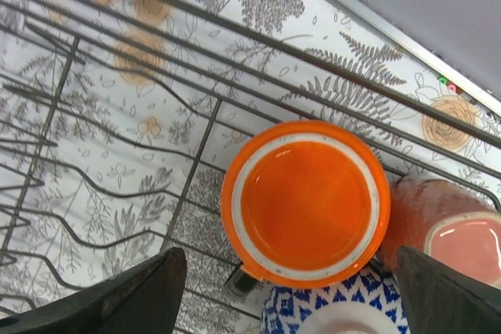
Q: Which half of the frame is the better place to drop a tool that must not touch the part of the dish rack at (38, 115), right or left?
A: Right
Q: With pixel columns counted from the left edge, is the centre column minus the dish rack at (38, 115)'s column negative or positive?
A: Positive
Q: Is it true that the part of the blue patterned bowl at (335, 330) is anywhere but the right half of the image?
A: No
